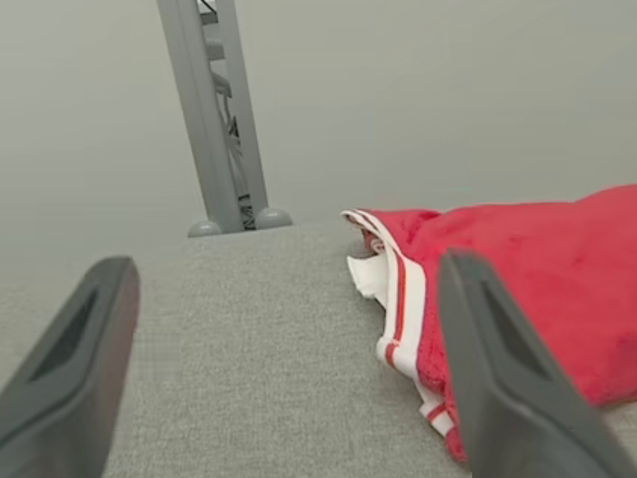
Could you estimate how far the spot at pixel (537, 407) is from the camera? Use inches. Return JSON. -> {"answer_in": 3.2}
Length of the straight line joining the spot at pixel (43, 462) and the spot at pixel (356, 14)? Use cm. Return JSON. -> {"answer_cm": 65.9}
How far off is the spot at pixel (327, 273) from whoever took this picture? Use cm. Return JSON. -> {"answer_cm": 40.3}
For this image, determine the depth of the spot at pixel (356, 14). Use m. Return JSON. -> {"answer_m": 0.689}
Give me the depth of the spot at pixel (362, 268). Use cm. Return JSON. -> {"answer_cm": 37.3}
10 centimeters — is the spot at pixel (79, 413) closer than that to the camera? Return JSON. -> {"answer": true}
